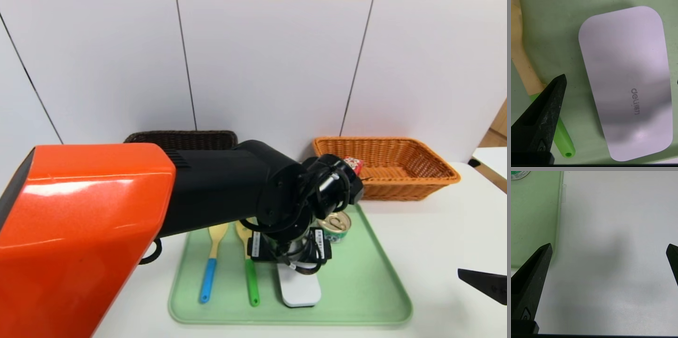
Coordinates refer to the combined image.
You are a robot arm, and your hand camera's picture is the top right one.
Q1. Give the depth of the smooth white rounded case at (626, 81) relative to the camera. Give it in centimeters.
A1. Looking through the camera, the smooth white rounded case at (626, 81) is about 11.3 centimeters away.

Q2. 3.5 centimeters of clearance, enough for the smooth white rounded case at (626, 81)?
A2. no

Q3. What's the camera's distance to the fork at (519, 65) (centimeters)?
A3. The depth of the fork at (519, 65) is 11.6 centimeters.

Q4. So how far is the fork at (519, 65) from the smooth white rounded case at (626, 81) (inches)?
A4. Measured in 3D, the distance from the fork at (519, 65) to the smooth white rounded case at (626, 81) is 3.3 inches.

